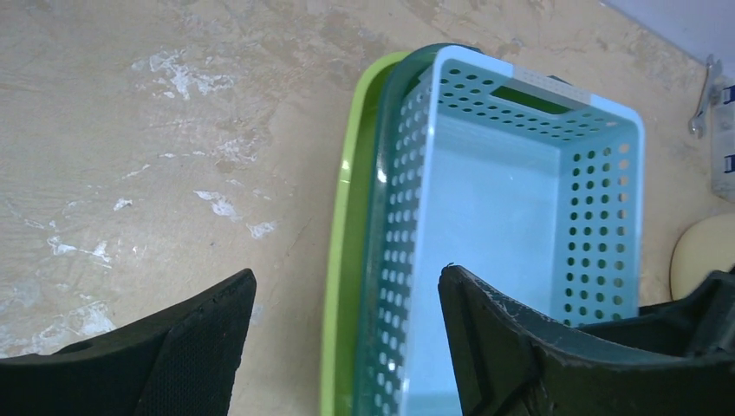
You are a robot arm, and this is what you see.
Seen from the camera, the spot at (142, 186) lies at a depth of 293 millimeters.
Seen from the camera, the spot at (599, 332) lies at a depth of 276 millimeters.
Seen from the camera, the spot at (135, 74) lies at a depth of 304 millimeters.
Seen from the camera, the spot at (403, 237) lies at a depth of 254 millimeters.
